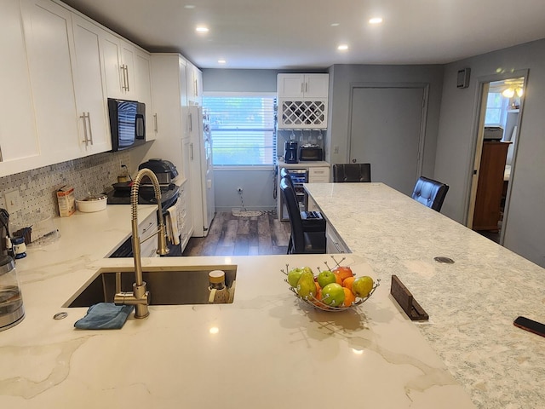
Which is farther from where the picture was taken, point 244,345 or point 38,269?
point 38,269

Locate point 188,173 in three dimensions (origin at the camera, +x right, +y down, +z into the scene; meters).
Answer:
(-1.03, -0.38, 4.41)

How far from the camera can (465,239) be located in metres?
2.11

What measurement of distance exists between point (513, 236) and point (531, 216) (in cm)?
34

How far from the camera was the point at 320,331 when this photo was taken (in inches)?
44.7

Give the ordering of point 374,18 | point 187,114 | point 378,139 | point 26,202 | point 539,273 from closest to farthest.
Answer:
point 539,273
point 26,202
point 374,18
point 187,114
point 378,139

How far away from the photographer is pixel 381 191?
3.56m

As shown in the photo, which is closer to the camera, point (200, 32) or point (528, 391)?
point (528, 391)

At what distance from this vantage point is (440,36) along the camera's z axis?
3.34 metres

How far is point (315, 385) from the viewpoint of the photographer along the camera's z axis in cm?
91

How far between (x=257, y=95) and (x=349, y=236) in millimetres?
4214

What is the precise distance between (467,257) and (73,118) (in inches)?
94.6

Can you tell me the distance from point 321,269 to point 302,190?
3.86 m

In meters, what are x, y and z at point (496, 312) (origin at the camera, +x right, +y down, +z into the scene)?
(0.83, 0.40, 1.33)

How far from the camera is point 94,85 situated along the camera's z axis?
254 centimetres

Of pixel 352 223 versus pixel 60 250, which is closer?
pixel 60 250

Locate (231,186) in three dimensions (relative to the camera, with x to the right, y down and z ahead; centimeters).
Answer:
(-71, -31, 614)

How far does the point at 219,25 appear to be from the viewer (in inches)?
116

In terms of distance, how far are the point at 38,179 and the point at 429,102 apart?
197 inches

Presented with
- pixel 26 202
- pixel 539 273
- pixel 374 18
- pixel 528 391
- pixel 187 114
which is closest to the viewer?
pixel 528 391

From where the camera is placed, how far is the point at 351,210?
2.77 meters

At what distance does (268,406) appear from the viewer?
84 cm

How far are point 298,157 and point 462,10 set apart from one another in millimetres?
3445
